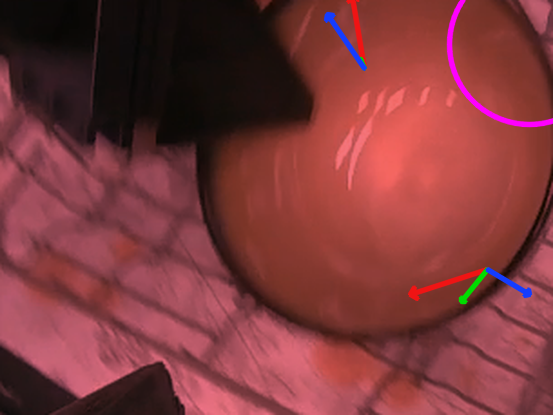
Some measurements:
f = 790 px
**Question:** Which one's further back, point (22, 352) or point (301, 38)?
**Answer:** point (22, 352)

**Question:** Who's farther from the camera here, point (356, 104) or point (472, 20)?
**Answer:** point (356, 104)

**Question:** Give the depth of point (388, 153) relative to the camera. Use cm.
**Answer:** 28.7 cm

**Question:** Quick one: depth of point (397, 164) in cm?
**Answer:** 28.5 cm

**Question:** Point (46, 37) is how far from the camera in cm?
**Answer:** 21.2 cm

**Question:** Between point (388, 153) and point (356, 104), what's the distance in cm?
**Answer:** 2.1 cm

